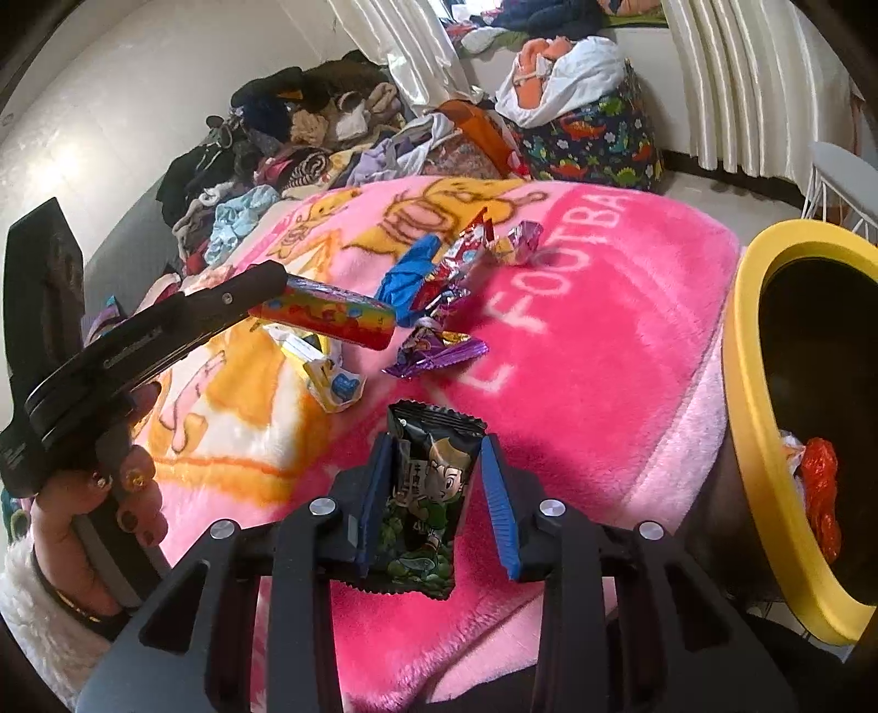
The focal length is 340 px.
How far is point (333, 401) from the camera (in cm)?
22.0
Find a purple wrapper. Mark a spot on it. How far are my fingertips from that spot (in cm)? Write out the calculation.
Where the fingertips would meet: at (440, 452), depth ~ 12.9 cm
Purple wrapper: at (428, 347), depth ~ 20.0 cm
Ahead = object depth - fingertip depth = 20.0 - 12.9 = 7.1 cm
Right of the fingertips ~ -0.6 cm
Down from the fingertips ~ -4.3 cm
Total distance = sqrt(ahead**2 + right**2 + down**2) = sqrt(7.1**2 + (-0.6)**2 + (-4.3)**2) = 8.3 cm
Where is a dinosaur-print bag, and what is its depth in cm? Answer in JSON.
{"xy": [604, 142], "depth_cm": 76.4}
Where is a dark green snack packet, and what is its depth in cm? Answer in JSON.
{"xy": [440, 441], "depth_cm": 11.7}
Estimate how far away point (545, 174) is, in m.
1.029
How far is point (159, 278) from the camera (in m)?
1.440
